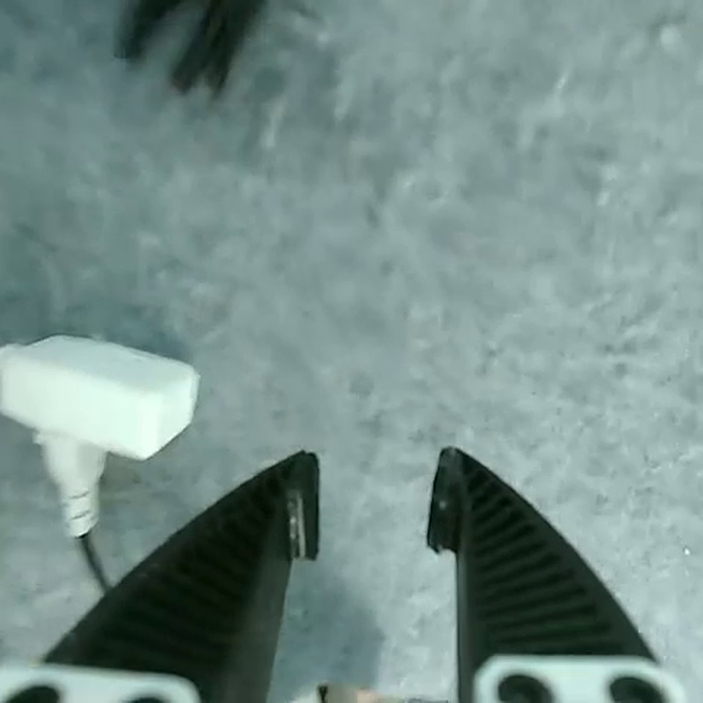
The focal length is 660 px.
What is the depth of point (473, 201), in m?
0.19
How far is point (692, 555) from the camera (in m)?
0.23
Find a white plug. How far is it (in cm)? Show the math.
Position in the image: (91, 396)
Opposite edges: (39, 443), (180, 362)
Span in the image = sqrt((180 - 39)^2 + (443 - 362)^2) = 163 px
Actual span: about 4.8 cm
Depth = focal length * actual span / span in the image = 660 * 4.8 / 163 = 19.4 cm
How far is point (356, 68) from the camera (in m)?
0.18
